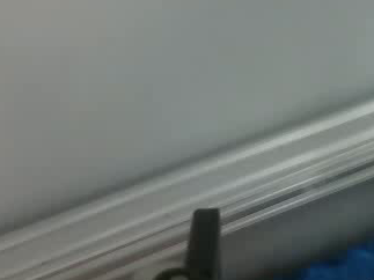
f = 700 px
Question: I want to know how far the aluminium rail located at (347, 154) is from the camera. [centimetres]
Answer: 63.4 cm from the camera.

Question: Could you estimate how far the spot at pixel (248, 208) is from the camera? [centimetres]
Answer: It's 63.9 cm away.

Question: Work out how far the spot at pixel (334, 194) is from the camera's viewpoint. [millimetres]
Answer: The depth is 679 mm.

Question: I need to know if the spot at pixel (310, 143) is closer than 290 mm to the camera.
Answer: no

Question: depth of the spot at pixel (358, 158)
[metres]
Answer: 0.635 m from the camera.

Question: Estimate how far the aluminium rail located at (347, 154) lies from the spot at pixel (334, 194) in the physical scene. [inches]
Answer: Close to 2.4 in.

